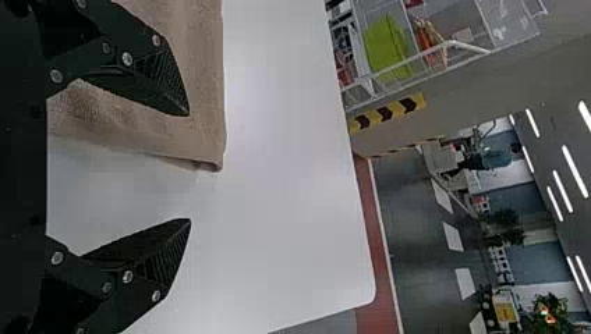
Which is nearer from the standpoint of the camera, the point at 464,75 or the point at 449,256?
the point at 464,75

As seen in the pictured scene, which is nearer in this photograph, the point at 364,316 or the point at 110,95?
the point at 110,95

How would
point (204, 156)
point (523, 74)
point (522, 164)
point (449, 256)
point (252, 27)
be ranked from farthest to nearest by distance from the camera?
point (522, 164), point (449, 256), point (523, 74), point (252, 27), point (204, 156)

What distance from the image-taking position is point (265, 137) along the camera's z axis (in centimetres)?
41.4

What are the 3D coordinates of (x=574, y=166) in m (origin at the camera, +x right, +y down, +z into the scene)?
(6.060, 0.011, 6.616)

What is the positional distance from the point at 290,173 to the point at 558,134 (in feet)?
28.905

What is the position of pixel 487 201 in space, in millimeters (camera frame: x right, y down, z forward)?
(7670, 1451, 12323)

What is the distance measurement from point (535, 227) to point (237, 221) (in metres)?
14.575

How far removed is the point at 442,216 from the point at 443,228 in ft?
1.025

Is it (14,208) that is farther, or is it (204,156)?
(204,156)

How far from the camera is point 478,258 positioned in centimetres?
894.7

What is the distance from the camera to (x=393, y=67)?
1.624m

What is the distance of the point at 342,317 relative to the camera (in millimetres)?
1945

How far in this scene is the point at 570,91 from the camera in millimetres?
2279

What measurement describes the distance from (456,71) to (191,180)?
2305 millimetres

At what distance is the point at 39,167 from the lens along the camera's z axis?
0.100m

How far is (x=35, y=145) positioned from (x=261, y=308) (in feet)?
0.898

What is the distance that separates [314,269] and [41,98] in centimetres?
37.8

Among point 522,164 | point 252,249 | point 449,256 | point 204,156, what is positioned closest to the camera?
point 204,156

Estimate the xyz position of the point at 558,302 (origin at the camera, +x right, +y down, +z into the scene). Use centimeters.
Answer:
(677.9, 360.3, 789.5)

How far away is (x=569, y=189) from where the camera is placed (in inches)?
297.63

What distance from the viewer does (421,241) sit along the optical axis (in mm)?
4272

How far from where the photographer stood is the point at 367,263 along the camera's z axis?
570 mm
